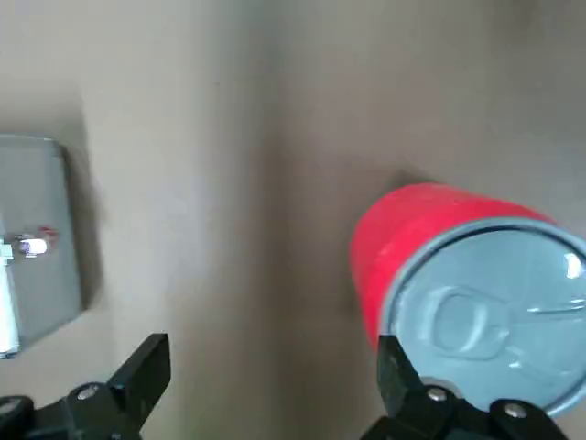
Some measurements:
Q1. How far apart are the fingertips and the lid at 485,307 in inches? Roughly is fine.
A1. 7 inches, roughly.

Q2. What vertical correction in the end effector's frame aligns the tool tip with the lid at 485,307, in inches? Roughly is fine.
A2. The gripper should go 1 inch down.

